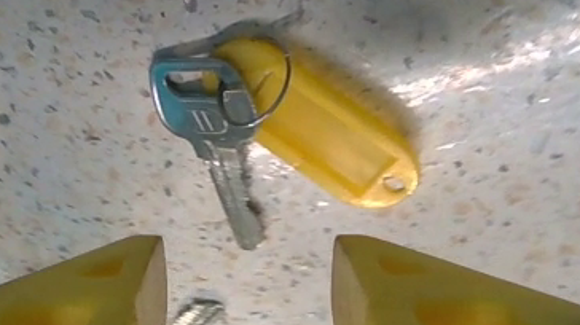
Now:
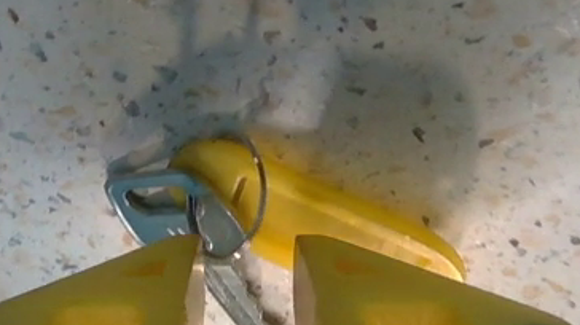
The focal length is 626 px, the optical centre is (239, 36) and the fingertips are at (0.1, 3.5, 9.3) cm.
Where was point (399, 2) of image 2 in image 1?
out of view
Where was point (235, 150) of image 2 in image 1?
[269, 49]
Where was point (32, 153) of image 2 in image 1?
[94, 31]
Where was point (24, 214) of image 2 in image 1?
[68, 84]
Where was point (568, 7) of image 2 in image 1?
out of view
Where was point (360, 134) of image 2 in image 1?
[364, 55]
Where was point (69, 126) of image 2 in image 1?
[134, 12]
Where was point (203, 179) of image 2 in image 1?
[236, 69]
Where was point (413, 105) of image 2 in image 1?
[409, 39]
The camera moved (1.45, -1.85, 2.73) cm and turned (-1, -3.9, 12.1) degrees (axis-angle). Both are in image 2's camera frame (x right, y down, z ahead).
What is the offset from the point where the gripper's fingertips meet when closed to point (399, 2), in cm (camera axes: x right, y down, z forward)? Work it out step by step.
Match in image 1: out of view, so can't triangulate
Depth by eye ≈ 7.9 cm
Right of the camera = (x − centre x) × depth ÷ focal length = (399 − 239) × 7.9 ÷ 626 = 2.0 cm
Down from the camera = (y − centre y) × depth ÷ focal length = (2 − 36) × 7.9 ÷ 626 = -0.4 cm
From the fingertips = (right, down, depth) − fingertips = (2.0, -0.4, 7.9) − (0.1, 3.5, 9.3) = (1.9, -3.9, -1.4) cm
Between the fingers? no
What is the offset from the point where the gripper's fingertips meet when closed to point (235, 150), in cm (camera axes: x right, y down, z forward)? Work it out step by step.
Match in image 1: (269, 49)
Lens distortion: small
Corrected for the turn = (269, 49) rotated by (1, 3.9, -12.1) degrees = (313, 27)
Shift in y = 27 − 150 = -123 px
Pixels from centre = 27 − 36 = -9 px
Depth = (focal length × move down − pixels from centre × move ahead) ÷ shift = (626 × (-1.85) − (-9) × 2.73) ÷ (-123) = (-1158.1 − (-24.57)) ÷ (-123) = -1133.53 ÷ (-123) = 9.2 cm
Right of the camera = (x − centre x) × depth ÷ focal length = (235 − 239) × 9.2 ÷ 626 = -0.1 cm
Down from the camera = (y − centre y) × depth ÷ focal length = (150 − 36) × 9.2 ÷ 626 = 1.7 cm
From the fingertips = (right, down, depth) − fingertips = (-0.1, 1.7, 9.2) − (0.1, 3.5, 9.3) = (-0.2, -1.8, -0.1) cm
Between the fingers? maybe
